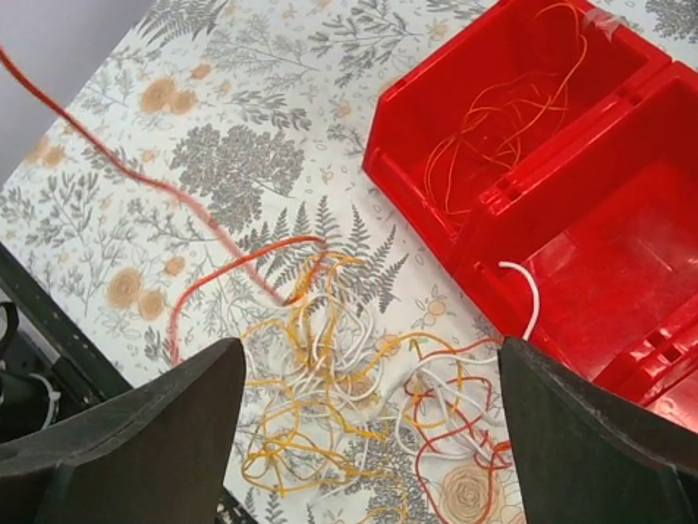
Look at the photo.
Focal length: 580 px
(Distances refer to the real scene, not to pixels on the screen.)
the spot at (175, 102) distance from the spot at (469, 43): 340 millimeters
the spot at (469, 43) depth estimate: 395 millimeters
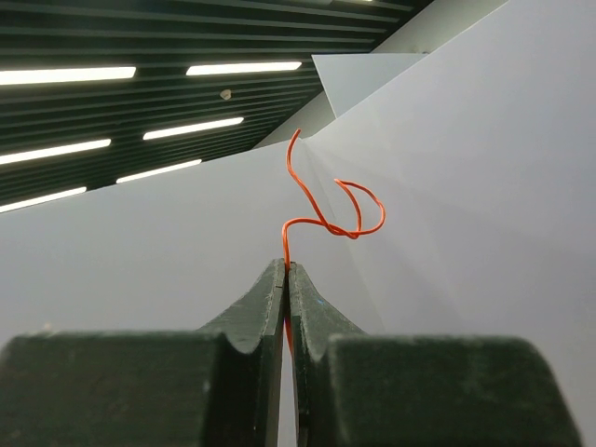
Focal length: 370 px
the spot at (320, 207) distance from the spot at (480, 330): 493 millimeters
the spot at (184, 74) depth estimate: 2684 millimeters
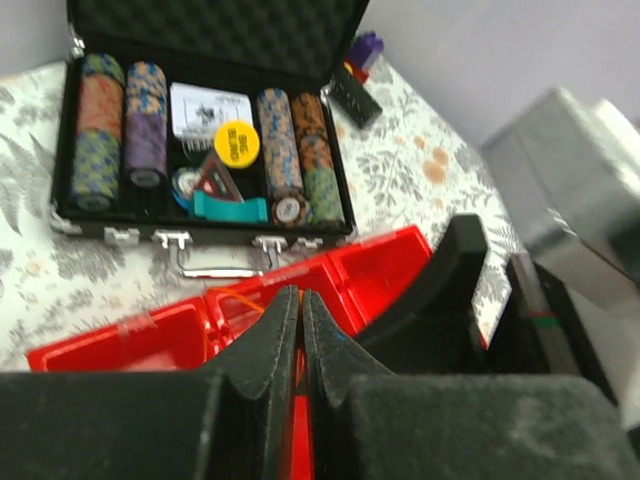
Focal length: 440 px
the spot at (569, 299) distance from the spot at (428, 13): 675 millimeters
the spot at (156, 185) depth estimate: 422 millimeters
